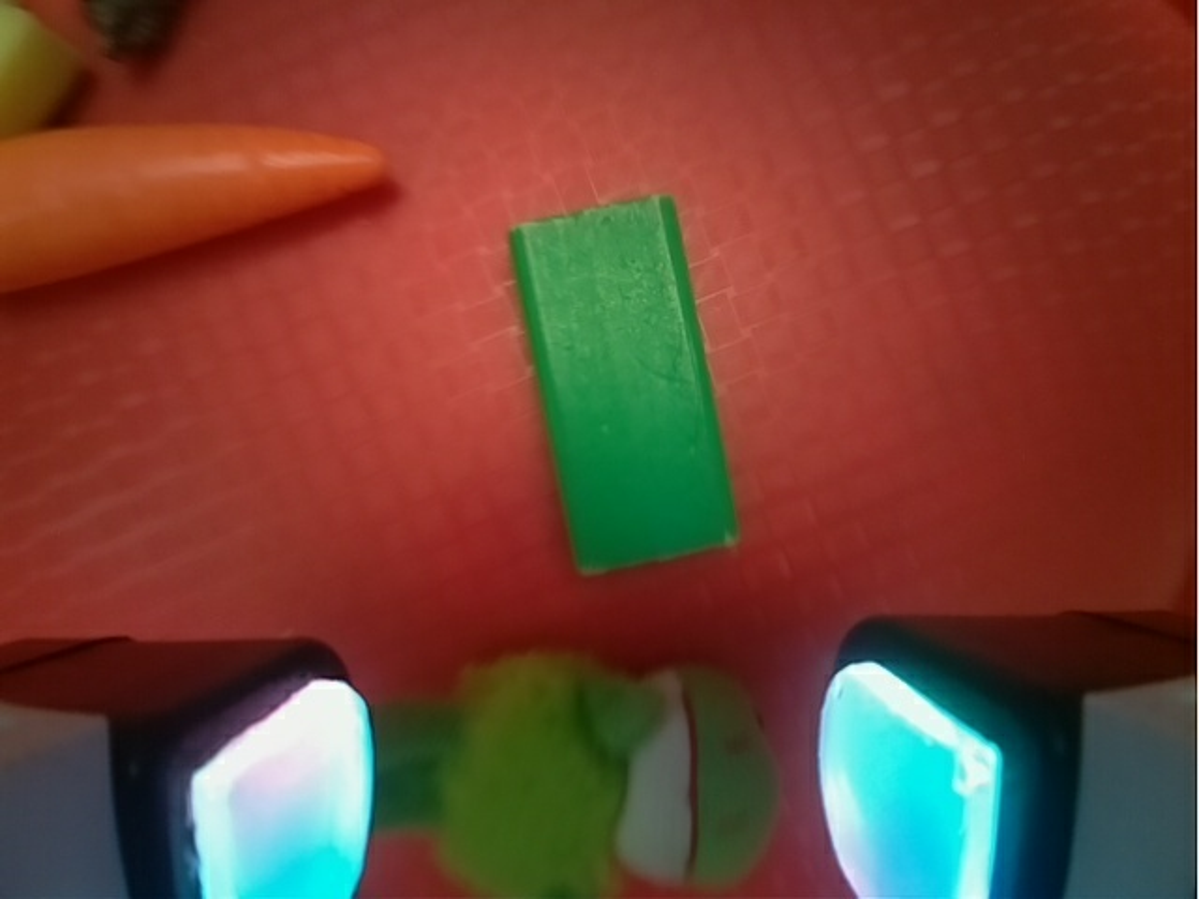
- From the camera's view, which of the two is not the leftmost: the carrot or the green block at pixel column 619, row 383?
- The green block
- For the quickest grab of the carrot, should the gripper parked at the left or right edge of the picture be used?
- Left
